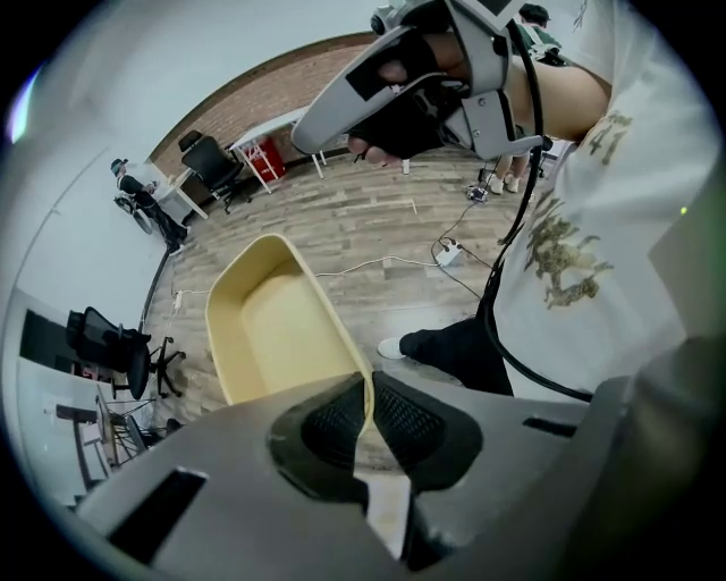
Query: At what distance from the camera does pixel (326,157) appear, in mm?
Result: 1912 mm
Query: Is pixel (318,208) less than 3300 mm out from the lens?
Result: Yes
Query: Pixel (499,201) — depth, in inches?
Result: 48.4 in
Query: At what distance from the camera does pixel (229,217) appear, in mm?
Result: 1804 mm
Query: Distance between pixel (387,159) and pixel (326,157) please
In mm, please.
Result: 2460 mm
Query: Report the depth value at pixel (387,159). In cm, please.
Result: 13.4 cm
